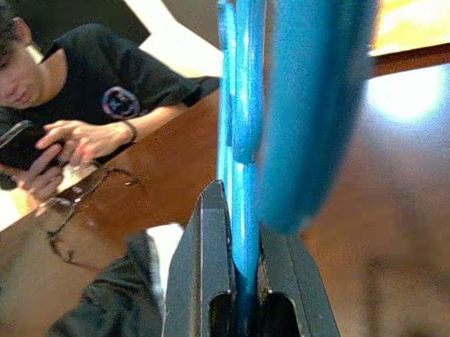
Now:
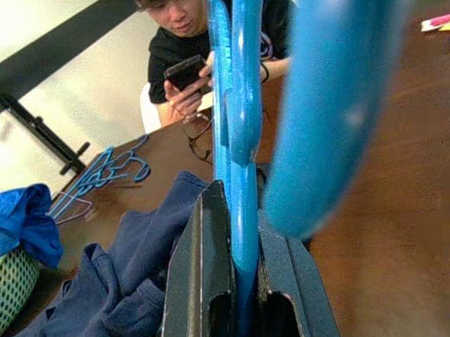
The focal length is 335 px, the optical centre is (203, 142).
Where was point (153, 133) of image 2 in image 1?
[5, 232]
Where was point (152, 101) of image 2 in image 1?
[2, 188]
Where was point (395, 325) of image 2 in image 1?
out of view
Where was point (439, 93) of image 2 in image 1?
hidden
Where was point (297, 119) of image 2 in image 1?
moved
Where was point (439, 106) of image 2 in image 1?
hidden
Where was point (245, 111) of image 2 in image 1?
moved
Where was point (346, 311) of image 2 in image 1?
out of view
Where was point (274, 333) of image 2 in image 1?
on the gripper
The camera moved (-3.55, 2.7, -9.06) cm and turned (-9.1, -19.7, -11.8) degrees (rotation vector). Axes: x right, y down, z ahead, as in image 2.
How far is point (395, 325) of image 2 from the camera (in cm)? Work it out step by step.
In image 1: out of view, so can't triangulate
Depth ~ 19.2 cm
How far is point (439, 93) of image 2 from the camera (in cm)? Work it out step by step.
In image 1: hidden, so can't triangulate
Depth ~ 31.3 cm
